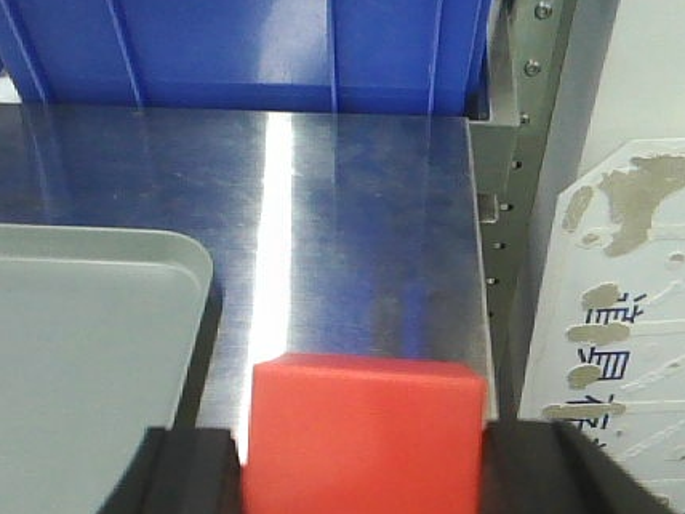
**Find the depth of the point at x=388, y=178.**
Around 491 mm.

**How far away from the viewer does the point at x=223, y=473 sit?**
Around 102 mm.

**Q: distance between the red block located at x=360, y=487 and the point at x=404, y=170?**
Around 401 mm.

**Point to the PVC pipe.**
Not in frame.

